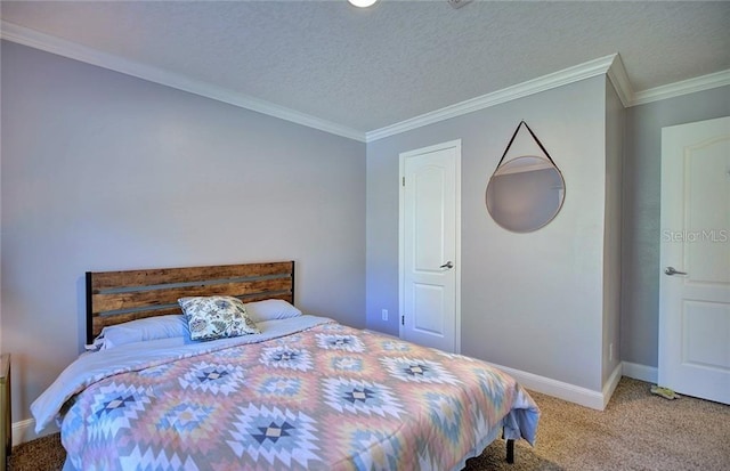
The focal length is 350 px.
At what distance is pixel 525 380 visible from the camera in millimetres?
2820

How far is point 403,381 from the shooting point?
1.61 meters

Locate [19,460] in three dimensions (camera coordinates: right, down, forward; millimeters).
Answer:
(-1878, 1223, 1878)

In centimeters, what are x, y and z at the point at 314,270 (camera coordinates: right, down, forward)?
(-53, 37, 358)

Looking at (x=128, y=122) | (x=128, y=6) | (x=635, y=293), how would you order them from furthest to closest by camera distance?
(x=635, y=293)
(x=128, y=122)
(x=128, y=6)

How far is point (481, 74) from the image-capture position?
2590 millimetres

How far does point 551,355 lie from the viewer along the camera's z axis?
8.83 feet

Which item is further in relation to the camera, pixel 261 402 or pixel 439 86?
pixel 439 86

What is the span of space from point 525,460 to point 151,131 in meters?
3.22

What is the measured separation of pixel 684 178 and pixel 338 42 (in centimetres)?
283

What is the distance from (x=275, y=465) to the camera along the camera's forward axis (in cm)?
103

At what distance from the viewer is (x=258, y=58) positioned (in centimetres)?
235

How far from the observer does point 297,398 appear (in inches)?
56.8

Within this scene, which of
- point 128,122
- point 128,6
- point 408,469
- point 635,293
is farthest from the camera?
point 635,293

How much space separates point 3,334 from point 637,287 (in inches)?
180

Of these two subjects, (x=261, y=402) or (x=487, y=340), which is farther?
(x=487, y=340)

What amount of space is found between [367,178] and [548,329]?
7.99 feet

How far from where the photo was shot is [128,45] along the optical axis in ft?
7.22

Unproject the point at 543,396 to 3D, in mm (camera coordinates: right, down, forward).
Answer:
(1378, 1242, 2664)

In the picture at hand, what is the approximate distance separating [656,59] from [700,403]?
249cm

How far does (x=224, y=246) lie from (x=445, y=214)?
206 centimetres

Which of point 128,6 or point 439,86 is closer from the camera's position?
point 128,6

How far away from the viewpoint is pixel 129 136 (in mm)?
2436
